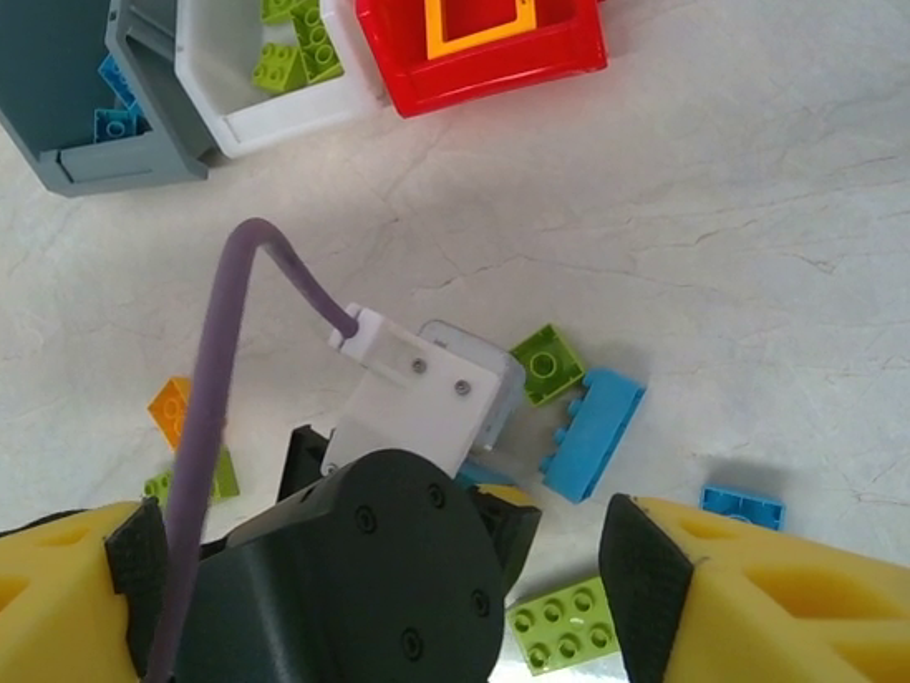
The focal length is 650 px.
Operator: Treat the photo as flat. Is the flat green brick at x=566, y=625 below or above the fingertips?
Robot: Below.
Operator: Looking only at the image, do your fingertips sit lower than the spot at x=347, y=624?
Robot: No.
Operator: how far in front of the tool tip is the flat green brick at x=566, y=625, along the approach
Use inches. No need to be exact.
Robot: 5 in.
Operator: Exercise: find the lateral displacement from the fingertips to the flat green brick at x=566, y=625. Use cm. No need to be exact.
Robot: 9 cm to the right.
